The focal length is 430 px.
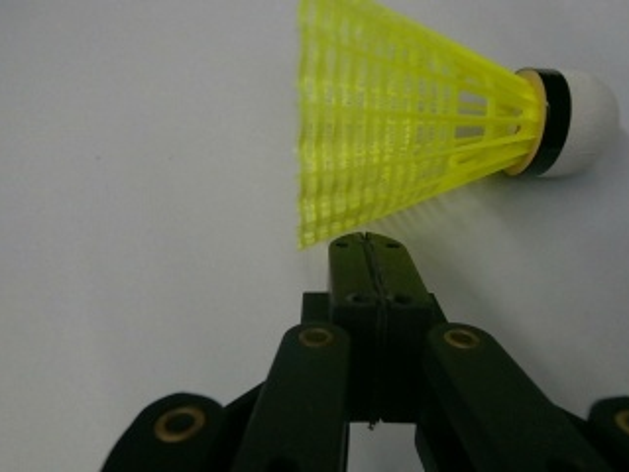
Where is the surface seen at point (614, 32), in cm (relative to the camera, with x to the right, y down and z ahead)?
(8.9, -6.0, 12.4)

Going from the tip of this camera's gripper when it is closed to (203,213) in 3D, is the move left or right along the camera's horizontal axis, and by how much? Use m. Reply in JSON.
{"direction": "left", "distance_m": 0.047}

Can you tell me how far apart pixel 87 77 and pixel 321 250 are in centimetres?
12.6

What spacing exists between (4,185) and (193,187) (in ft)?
0.279

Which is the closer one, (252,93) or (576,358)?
(576,358)

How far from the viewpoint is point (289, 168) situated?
13.8 centimetres

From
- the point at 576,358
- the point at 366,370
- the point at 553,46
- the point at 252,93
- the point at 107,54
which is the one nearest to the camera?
the point at 366,370

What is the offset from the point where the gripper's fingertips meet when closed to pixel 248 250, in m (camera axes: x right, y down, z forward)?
(-0.031, -0.002, 0.022)

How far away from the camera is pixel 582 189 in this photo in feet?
0.376

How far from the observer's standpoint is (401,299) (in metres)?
0.072

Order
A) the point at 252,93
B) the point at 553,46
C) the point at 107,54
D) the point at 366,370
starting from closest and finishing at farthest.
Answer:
the point at 366,370 < the point at 553,46 < the point at 252,93 < the point at 107,54

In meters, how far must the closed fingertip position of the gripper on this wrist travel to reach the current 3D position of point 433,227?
0.027

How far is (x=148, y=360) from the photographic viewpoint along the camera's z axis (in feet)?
0.435

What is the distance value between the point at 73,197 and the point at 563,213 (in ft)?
0.535

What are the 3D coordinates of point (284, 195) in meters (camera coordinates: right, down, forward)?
(-0.010, -0.013, 0.136)

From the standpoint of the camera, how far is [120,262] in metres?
0.145

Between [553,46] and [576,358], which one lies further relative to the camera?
[553,46]

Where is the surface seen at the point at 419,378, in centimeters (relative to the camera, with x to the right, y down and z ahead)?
(1.8, 2.4, 7.2)

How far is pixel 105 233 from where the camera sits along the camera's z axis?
150 mm

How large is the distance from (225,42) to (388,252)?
0.381 ft

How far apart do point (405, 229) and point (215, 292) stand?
61 mm

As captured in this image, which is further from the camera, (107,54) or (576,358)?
(107,54)

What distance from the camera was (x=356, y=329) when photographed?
7.2 centimetres

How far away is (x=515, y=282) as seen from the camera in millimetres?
112

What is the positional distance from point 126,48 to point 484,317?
16.8cm

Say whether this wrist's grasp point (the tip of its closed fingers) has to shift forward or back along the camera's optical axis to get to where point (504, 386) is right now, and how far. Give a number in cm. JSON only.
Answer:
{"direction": "back", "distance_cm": 5.6}

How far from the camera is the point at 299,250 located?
0.426 ft
